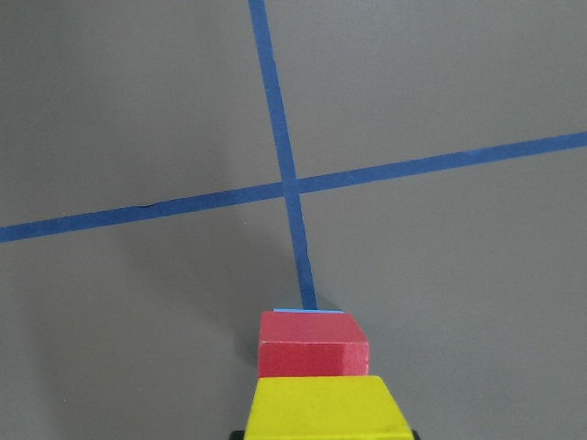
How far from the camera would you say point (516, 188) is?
0.29 metres

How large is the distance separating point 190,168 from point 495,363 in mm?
253

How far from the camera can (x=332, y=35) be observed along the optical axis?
10.98 inches

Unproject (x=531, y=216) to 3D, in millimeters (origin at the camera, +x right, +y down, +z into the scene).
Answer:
(166, -4, 296)

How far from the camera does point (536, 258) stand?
298 millimetres

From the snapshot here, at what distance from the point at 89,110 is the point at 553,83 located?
0.31m

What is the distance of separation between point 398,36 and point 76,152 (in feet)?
0.73

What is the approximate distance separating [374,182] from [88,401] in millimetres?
244

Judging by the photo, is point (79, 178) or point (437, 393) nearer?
point (79, 178)

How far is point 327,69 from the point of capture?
0.28 meters

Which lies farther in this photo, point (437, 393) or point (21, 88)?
point (437, 393)

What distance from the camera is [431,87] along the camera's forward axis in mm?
285

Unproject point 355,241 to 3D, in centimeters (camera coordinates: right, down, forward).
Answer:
(4.2, 1.3, 29.0)

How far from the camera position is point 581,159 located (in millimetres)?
295

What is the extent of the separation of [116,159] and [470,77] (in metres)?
0.24

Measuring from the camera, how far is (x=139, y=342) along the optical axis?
28.7 centimetres

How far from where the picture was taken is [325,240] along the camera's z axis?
28.9cm

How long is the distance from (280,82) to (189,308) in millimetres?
162

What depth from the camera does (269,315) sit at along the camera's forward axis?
0.24 meters

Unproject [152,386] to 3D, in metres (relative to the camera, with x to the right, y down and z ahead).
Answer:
(-0.096, 0.112, 0.289)
